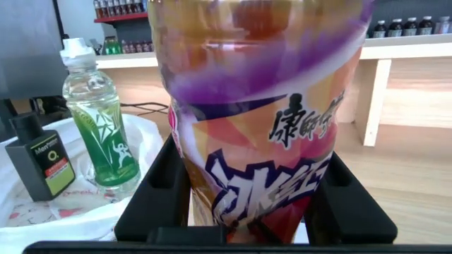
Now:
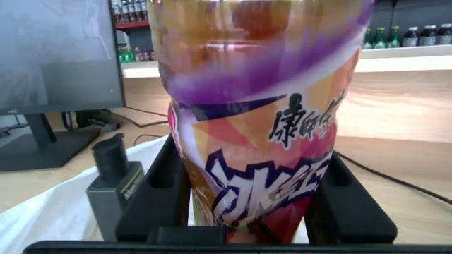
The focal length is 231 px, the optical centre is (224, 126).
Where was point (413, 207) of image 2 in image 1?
hidden
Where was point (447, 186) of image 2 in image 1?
hidden
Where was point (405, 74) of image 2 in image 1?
hidden
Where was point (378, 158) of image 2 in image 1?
hidden
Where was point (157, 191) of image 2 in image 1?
on the gripper
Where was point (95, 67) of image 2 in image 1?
[46, 60]
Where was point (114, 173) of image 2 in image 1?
[28, 138]
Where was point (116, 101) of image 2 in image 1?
hidden
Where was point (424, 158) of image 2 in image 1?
hidden
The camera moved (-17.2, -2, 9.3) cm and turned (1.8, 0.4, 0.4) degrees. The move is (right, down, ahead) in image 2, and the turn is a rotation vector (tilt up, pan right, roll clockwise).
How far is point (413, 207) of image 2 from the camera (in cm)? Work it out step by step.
Match in image 1: hidden, so can't triangulate
Estimated depth: about 28.2 cm
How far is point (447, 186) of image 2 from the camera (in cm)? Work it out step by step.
Match in image 1: hidden, so can't triangulate
Estimated depth: about 31.5 cm
